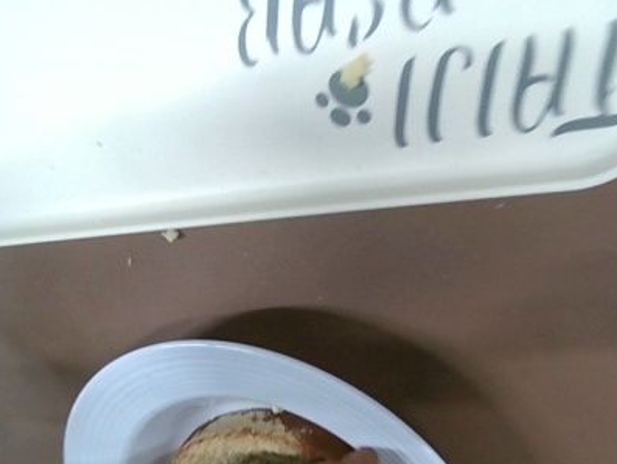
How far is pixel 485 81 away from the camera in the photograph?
19.6 cm

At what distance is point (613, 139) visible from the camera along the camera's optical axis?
0.184 metres

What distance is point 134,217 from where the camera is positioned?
0.272 meters

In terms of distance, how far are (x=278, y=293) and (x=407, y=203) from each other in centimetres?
7.5

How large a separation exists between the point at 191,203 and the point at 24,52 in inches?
3.63

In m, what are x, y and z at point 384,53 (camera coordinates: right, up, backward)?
(0.026, 0.060, -0.207)

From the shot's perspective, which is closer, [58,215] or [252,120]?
[252,120]

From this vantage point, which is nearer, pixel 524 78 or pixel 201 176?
pixel 524 78

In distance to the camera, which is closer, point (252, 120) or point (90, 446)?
point (252, 120)

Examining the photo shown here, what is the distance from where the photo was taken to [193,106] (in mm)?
243

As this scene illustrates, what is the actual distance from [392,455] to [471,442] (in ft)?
0.137

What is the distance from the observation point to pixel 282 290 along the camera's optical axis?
0.258 meters

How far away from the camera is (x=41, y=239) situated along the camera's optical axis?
0.957ft

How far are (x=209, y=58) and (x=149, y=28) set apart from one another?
0.026 meters

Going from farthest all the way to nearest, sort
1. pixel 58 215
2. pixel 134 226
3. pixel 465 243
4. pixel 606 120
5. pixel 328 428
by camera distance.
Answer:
1. pixel 58 215
2. pixel 134 226
3. pixel 328 428
4. pixel 465 243
5. pixel 606 120

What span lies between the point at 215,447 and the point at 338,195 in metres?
0.131

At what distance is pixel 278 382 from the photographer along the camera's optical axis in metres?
0.235

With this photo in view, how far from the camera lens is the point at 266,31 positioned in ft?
0.726

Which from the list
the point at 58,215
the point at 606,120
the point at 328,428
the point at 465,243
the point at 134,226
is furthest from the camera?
the point at 58,215

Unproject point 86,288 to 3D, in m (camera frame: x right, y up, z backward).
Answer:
(-0.108, -0.028, -0.303)

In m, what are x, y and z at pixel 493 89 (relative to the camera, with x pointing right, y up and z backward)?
(0.060, 0.046, -0.195)

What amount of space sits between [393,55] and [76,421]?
0.713ft

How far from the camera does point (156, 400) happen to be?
10.58 inches
